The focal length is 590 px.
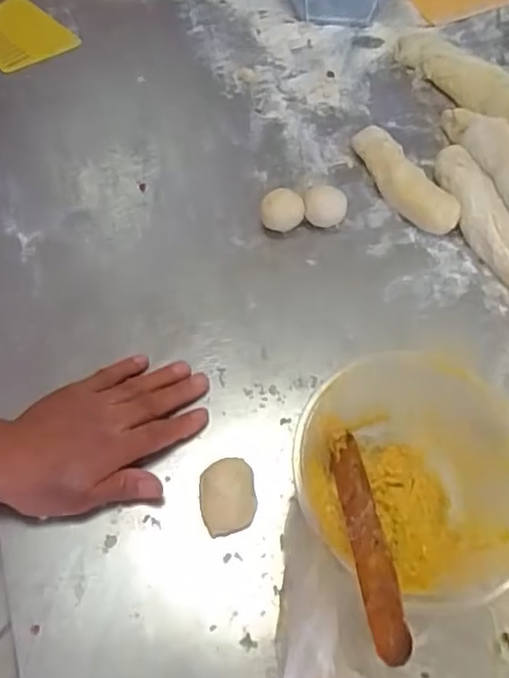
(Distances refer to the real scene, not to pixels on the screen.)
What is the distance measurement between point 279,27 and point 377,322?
0.483 metres

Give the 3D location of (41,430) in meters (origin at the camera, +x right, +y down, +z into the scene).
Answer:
(-0.169, 0.072, 0.467)

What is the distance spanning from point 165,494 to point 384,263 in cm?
31.6

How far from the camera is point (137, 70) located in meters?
0.767

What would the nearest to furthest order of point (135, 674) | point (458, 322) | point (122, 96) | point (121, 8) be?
point (135, 674) < point (458, 322) < point (122, 96) < point (121, 8)

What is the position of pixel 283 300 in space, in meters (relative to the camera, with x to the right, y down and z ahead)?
(0.028, -0.040, 0.592)

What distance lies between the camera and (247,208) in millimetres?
632

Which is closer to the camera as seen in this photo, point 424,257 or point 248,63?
point 424,257

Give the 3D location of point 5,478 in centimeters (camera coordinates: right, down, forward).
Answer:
(-18.8, 10.4, 44.4)

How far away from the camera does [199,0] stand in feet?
2.776

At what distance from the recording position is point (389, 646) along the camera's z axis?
13.42 inches

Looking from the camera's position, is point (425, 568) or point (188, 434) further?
point (188, 434)

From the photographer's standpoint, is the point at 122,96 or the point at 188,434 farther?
the point at 122,96

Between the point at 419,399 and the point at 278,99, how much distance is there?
444 millimetres

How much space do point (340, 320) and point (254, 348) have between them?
90 mm

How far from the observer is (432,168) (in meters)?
0.674

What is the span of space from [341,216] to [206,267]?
0.156 m

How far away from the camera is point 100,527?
1.567 feet

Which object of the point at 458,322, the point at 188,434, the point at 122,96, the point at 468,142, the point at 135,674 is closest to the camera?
the point at 135,674

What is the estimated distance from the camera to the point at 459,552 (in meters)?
0.464

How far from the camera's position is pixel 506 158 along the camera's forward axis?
608 mm

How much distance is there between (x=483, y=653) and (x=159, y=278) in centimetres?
40.7

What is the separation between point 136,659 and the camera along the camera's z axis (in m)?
0.440
